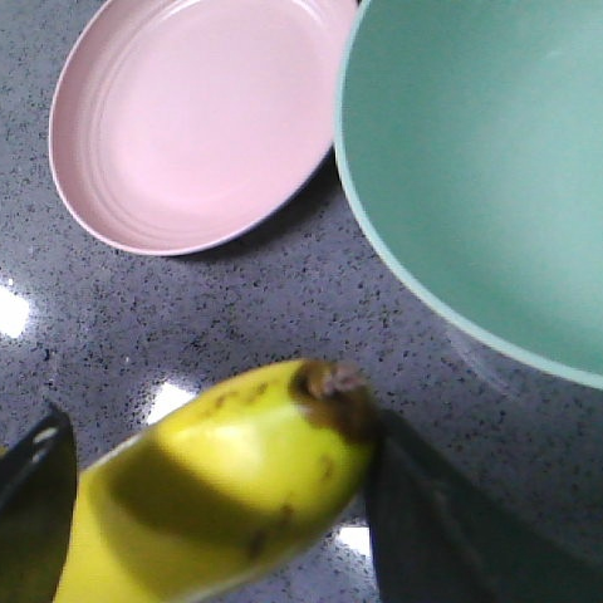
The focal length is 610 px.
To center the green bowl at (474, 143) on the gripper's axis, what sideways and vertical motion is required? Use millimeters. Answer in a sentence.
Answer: The alignment correction needed for the green bowl at (474, 143) in gripper coordinates is 108 millimeters right and 37 millimeters up.
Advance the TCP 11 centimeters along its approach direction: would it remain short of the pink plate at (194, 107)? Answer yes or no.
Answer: yes
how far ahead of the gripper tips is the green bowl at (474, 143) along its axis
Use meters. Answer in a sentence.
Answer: The approach-axis offset between the TCP and the green bowl at (474, 143) is 0.16 meters.
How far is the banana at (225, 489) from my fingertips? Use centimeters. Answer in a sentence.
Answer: The gap from the gripper tips to the banana at (225, 489) is around 1 centimeter.
